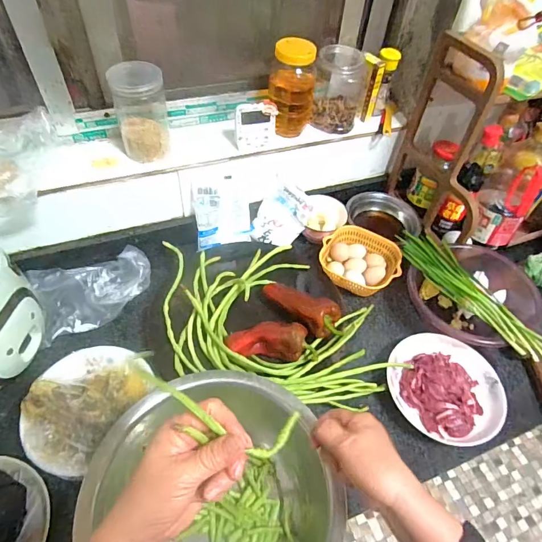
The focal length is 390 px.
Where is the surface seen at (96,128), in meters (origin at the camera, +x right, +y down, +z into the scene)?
(-0.316, -0.257, 0.705)

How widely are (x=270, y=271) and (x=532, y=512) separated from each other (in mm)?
1238

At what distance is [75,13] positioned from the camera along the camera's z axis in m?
0.582

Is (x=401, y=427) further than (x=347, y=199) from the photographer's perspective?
No

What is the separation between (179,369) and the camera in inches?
23.65

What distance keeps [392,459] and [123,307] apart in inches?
20.50

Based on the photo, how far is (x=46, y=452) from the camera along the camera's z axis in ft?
1.693

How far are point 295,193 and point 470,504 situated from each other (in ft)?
3.874

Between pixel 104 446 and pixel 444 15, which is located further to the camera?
pixel 444 15

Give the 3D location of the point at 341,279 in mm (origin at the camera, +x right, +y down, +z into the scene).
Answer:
(133, 16, 738)

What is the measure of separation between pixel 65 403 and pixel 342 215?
617 millimetres

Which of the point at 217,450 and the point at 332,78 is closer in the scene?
the point at 217,450

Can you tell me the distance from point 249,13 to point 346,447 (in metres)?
0.808

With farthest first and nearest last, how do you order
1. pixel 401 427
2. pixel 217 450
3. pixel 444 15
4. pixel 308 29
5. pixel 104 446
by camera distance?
pixel 308 29, pixel 444 15, pixel 401 427, pixel 104 446, pixel 217 450

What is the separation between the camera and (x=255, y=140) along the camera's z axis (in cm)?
72.5

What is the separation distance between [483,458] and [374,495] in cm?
124.2

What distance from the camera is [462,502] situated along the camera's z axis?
126.1 centimetres

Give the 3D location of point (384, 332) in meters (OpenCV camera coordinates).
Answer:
(0.210, 0.114, 0.721)

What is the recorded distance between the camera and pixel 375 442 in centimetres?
38.2

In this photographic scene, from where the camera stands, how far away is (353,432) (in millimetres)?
388

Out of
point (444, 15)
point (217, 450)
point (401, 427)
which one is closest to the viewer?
point (217, 450)

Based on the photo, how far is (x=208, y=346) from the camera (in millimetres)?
610

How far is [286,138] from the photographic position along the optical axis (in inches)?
29.89
